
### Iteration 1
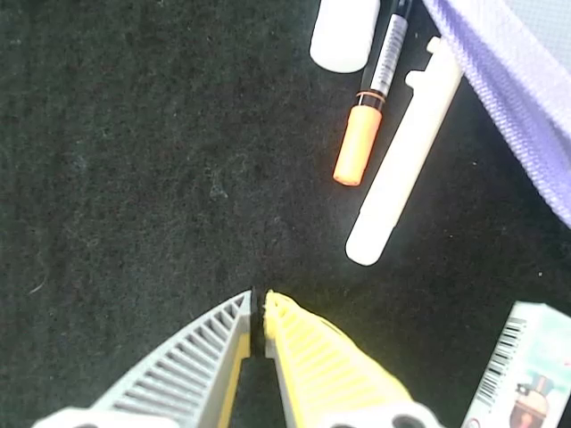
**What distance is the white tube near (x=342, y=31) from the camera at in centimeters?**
Estimated at 15 cm.

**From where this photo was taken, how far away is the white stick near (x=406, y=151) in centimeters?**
The camera is 14 cm from the white stick near (x=406, y=151).


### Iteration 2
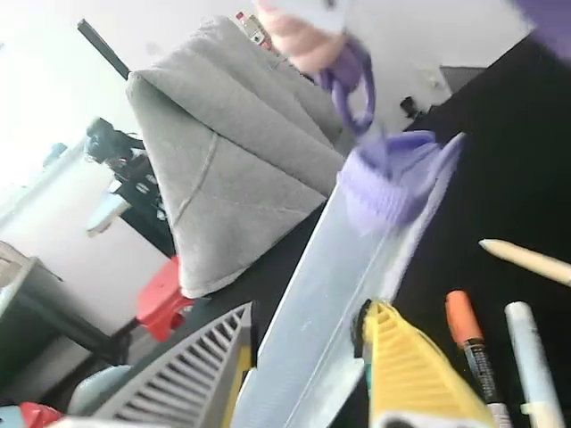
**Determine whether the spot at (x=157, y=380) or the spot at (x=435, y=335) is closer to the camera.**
The spot at (x=157, y=380) is closest.

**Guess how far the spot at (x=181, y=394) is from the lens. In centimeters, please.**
8 cm, roughly.

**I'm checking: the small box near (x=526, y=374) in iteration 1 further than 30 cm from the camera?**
no


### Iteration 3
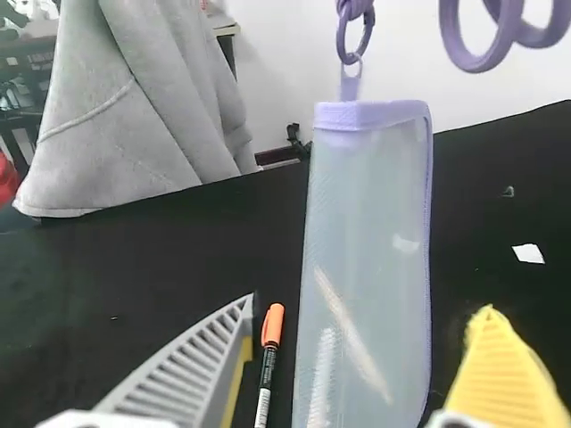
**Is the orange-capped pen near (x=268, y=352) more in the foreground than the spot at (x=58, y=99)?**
yes

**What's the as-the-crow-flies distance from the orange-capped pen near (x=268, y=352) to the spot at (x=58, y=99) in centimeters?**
It's about 37 cm.

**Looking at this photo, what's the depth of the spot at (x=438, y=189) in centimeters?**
51 cm, roughly.


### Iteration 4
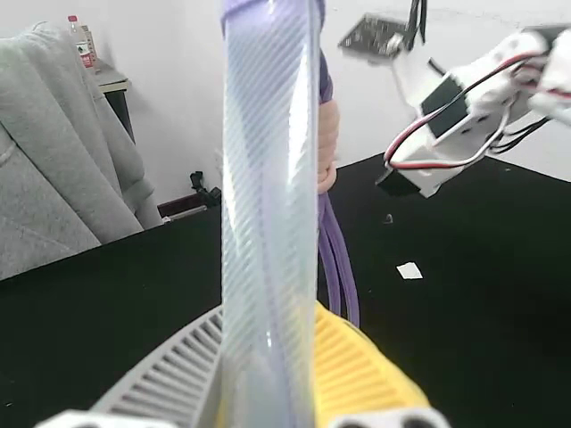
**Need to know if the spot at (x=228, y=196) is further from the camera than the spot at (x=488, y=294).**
no

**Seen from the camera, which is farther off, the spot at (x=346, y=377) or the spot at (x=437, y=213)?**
The spot at (x=437, y=213), it's more distant.

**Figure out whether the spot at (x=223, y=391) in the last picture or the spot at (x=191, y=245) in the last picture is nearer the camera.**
Pretty sure it's the spot at (x=223, y=391) in the last picture.

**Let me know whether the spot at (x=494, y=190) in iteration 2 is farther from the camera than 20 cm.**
yes


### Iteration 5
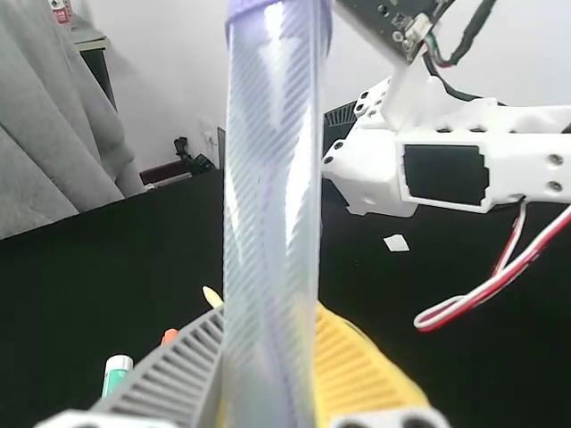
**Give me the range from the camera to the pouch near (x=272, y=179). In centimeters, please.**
I'd say 13 cm.

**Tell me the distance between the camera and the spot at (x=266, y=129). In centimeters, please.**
Maybe 13 cm.

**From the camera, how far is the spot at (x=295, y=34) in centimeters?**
About 13 cm.

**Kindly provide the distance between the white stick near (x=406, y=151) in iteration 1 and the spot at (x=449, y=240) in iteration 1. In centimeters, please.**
Close to 4 cm.


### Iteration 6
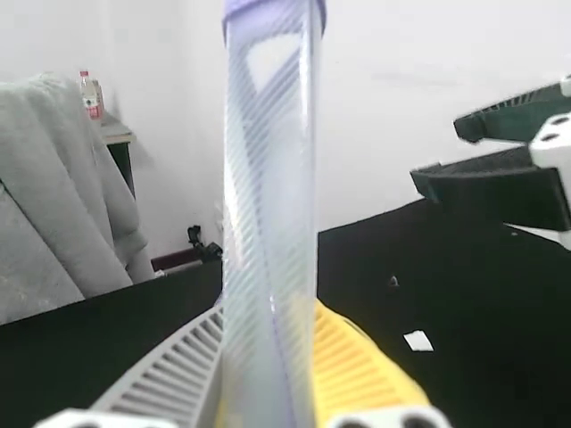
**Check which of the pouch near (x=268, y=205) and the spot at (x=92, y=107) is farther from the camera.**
The spot at (x=92, y=107) is farther.

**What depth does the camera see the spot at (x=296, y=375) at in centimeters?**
I'd estimate 13 cm.

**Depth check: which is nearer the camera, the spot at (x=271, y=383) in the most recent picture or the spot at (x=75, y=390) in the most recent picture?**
The spot at (x=271, y=383) in the most recent picture, I think.

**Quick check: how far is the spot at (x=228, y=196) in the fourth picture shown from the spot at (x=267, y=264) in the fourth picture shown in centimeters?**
I get 3 cm.

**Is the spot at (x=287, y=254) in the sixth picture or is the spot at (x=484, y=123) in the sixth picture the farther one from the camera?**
The spot at (x=484, y=123) in the sixth picture is farther.

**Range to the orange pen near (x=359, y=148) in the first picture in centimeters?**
About 15 cm.

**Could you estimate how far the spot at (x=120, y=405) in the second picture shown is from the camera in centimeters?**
The spot at (x=120, y=405) in the second picture shown sits about 7 cm away.

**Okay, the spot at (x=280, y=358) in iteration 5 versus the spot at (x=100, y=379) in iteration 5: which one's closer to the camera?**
Looks like the spot at (x=280, y=358) in iteration 5.

